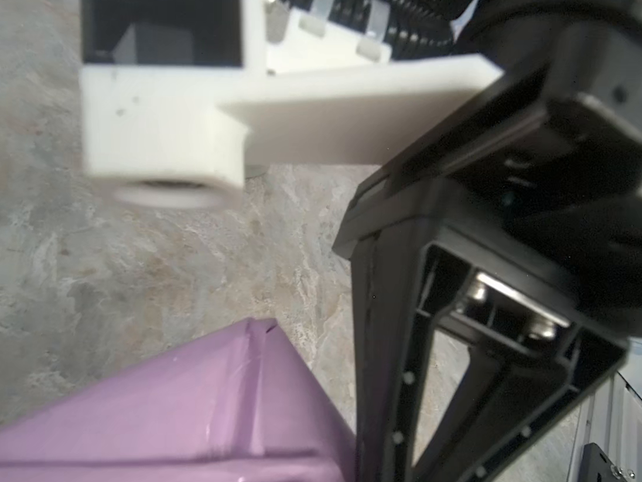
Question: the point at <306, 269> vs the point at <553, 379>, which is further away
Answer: That would be the point at <306, 269>.

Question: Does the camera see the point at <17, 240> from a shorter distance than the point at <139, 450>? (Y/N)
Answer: N.

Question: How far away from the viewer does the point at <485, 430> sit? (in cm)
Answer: Looks like 10.3 centimetres.

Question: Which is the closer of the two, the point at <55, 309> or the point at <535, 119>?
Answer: It looks like the point at <535, 119> is nearer.

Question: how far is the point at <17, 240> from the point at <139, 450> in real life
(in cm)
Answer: About 20.4 centimetres.

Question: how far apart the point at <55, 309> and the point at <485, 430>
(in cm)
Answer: Approximately 22.6 centimetres.

